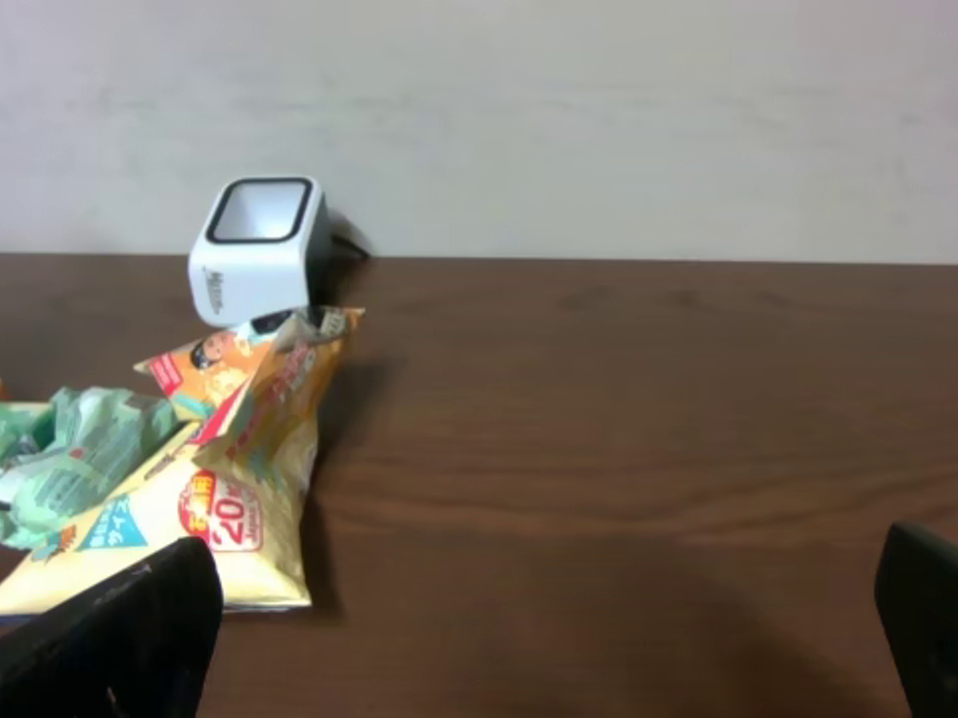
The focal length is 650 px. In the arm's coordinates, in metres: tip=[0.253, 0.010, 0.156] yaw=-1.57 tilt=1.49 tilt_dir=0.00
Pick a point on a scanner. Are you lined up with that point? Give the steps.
Scanner: pixel (260, 244)
Going straight down, the gripper lands: below the image
Offset right in the image ≈ -0.209 m
Offset up in the image ≈ 0.389 m
Image right, in the arm's axes = (cos(yaw), sin(yaw)) = (cos(-1.57), sin(-1.57)) = (0.001, -1.000)
Image up, in the arm's axes = (-sin(yaw), cos(yaw)) = (1.000, 0.001)
Move = offset right × image right + offset up × image up = -0.209 × (0.001, -1.000) + 0.389 × (1.000, 0.001) = (0.389, 0.209) m
Goal = tip + move = (0.253, 0.010) + (0.389, 0.209) = (0.642, 0.219) m
Length of the move = √(0.389² + 0.209²) = 0.442 m
Lined up (within 0.02 m)? 0.442 ≥ 0.02, so no
